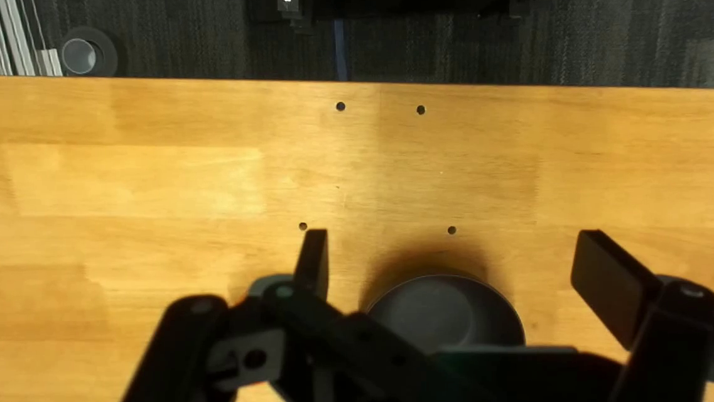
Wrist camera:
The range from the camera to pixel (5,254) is 51.9 centimetres.
